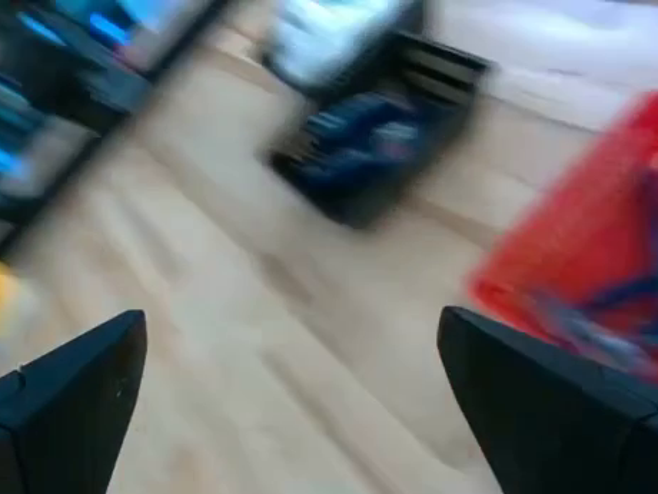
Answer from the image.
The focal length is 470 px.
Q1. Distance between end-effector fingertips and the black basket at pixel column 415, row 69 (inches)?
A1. 13.6

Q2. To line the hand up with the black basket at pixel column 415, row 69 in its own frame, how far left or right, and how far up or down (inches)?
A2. 4.6 right / 2.6 up

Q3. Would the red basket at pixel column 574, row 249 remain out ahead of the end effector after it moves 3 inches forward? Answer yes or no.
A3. yes

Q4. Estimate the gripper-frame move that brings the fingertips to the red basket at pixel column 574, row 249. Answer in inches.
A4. 7.0 right / 1.5 down / 6.6 forward

